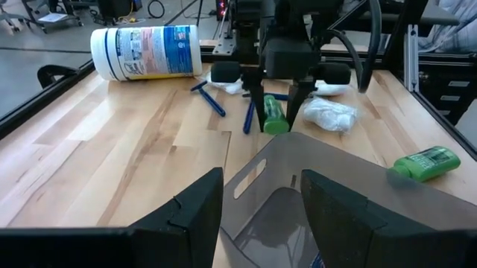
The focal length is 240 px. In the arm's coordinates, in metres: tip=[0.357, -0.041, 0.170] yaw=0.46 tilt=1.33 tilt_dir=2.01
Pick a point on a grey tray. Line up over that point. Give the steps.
Grey tray: at (265, 231)
Going straight down, the gripper lands: below the picture
Error right in the picture ≈ 0.025 m
Error up in the picture ≈ 0.078 m
Picture right, in the arm's axes = (cos(yaw), sin(yaw)) = (cos(0.46), sin(0.46)) = (0.896, 0.444)
Picture up, in the arm's axes = (-sin(yaw), cos(yaw)) = (-0.444, 0.896)
Move = error right × picture right + error up × picture up = 0.025 × (0.896, 0.444) + 0.078 × (-0.444, 0.896) = (-0.012, 0.081) m
Goal = tip + move = (0.357, -0.041) + (-0.012, 0.081) = (0.345, 0.040) m
Distance to move = √((-0.012)² + 0.081²) = 0.082 m
Lined up already (within 0.02 m)? 0.082 ≥ 0.02, so no
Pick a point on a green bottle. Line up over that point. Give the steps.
Green bottle: at (428, 164)
Going straight down, the gripper lands: below the picture
Error right in the picture ≈ 0.237 m
Error up in the picture ≈ 0.154 m
Picture right, in the arm's axes = (cos(yaw), sin(yaw)) = (cos(0.46), sin(0.46)) = (0.896, 0.444)
Picture up, in the arm's axes = (-sin(yaw), cos(yaw)) = (-0.444, 0.896)
Move = error right × picture right + error up × picture up = 0.237 × (0.896, 0.444) + 0.154 × (-0.444, 0.896) = (0.144, 0.243) m
Goal = tip + move = (0.357, -0.041) + (0.144, 0.243) = (0.501, 0.202) m
Distance to move = √(0.144² + 0.243²) = 0.282 m
Lined up already (within 0.02 m)? 0.282 ≥ 0.02, so no
